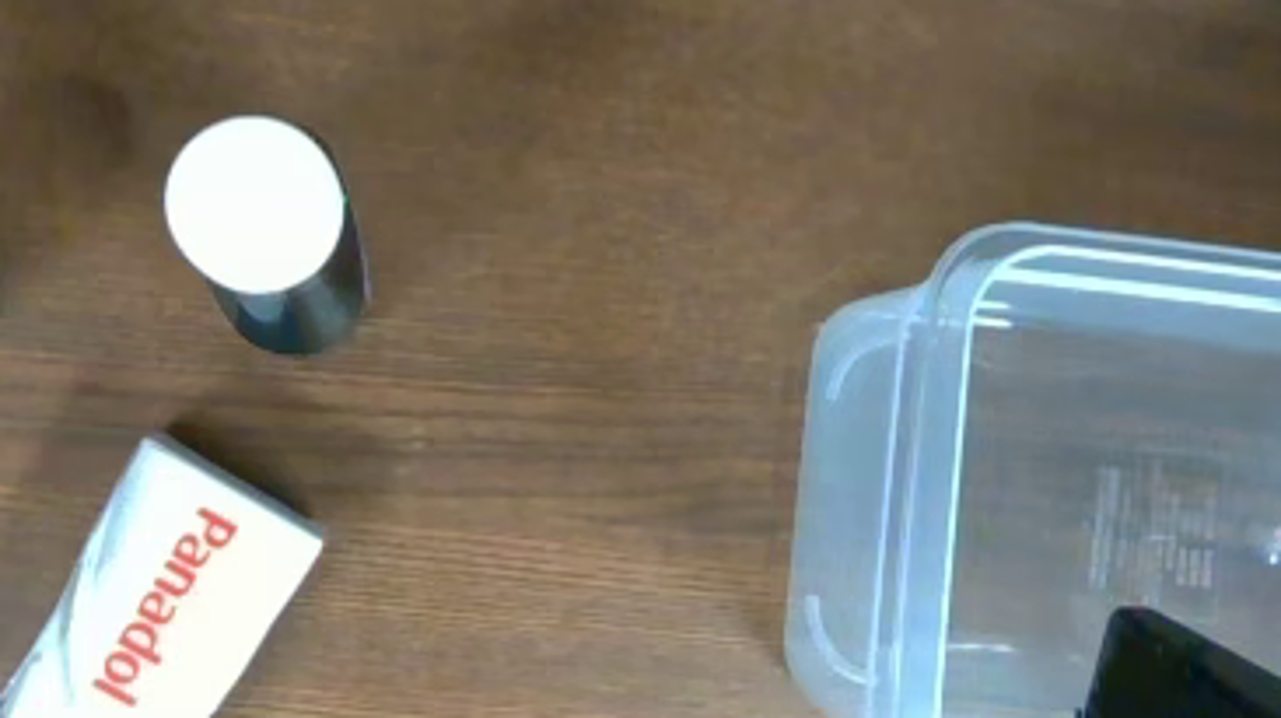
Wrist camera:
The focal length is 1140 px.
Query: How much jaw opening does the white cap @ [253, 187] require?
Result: Probably around 30 mm.
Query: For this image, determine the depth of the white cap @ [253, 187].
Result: About 198 mm.
